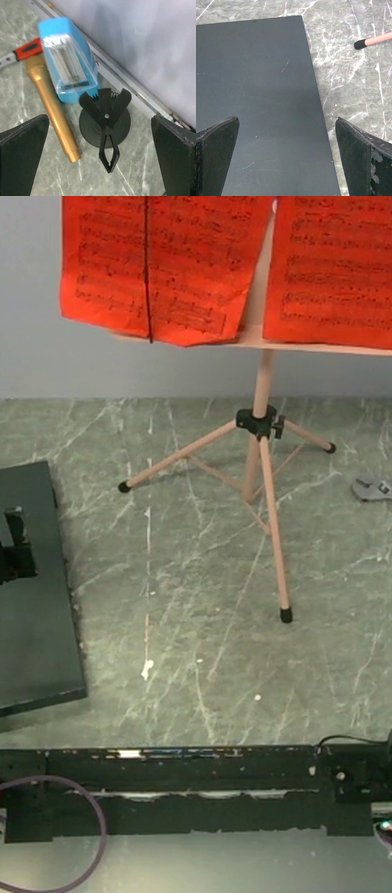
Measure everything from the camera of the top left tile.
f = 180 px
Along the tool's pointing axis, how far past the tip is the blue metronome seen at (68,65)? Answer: 12.8 cm
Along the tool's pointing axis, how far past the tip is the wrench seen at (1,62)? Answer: 23.6 cm
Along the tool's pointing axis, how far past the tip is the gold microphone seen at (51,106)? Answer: 13.6 cm
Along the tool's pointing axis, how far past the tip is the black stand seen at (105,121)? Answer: 1.0 cm
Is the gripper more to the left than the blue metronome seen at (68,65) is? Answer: no
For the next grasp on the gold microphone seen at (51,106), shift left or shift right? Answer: left
